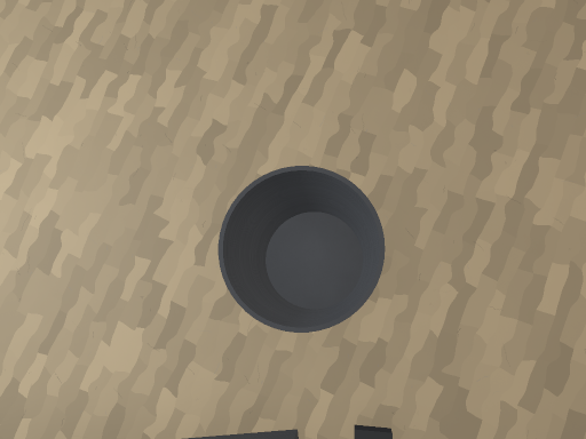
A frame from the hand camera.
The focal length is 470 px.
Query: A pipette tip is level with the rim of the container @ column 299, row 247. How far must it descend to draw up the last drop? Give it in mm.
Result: 97
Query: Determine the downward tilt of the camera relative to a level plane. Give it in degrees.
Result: 79
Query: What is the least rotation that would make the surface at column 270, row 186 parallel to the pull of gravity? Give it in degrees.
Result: 3
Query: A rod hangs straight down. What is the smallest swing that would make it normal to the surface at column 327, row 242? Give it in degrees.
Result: 0
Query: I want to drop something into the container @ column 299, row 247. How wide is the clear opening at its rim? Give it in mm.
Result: 76
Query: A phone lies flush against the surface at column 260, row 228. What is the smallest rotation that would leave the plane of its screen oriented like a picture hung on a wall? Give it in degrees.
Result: 3
